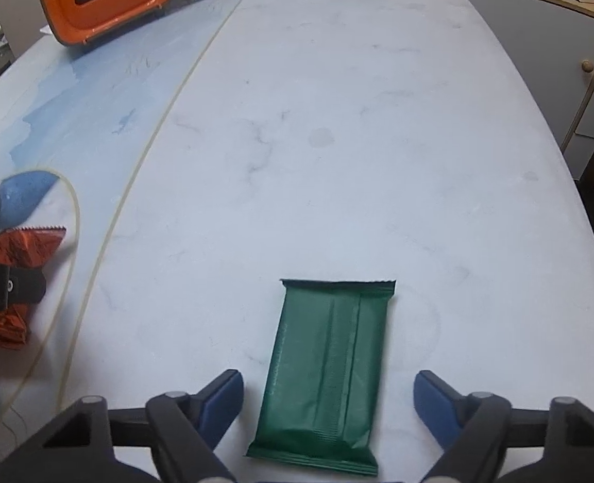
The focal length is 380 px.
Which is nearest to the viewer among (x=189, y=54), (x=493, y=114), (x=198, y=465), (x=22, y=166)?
(x=198, y=465)

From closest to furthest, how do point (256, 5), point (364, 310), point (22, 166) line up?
point (364, 310) → point (22, 166) → point (256, 5)

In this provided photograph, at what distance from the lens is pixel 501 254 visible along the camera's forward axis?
0.187 m

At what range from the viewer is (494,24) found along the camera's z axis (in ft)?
1.615

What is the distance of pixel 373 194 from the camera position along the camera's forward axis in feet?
0.721

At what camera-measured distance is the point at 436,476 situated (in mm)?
54

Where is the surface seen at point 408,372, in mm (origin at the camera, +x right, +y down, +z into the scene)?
(49, 57, 158)

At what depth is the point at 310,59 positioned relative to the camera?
325 mm

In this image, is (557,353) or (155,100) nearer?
(557,353)

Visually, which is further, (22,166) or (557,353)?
(22,166)

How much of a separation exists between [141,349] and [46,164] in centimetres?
22.2

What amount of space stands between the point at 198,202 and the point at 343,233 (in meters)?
0.091

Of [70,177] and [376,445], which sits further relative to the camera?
[70,177]

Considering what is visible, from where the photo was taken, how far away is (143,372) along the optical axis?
17.1 centimetres

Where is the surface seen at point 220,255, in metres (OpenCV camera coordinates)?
(-0.041, 0.007, 0.205)

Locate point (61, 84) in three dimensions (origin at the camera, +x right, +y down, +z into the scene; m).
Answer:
(-0.297, -0.204, 0.388)

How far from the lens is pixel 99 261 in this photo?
8.43 inches

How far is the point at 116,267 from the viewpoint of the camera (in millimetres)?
210

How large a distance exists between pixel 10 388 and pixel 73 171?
0.174 m

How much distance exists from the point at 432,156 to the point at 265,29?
264mm

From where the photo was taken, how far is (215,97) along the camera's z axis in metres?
0.301

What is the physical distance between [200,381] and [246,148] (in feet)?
0.511

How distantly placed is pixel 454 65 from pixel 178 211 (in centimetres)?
26.9
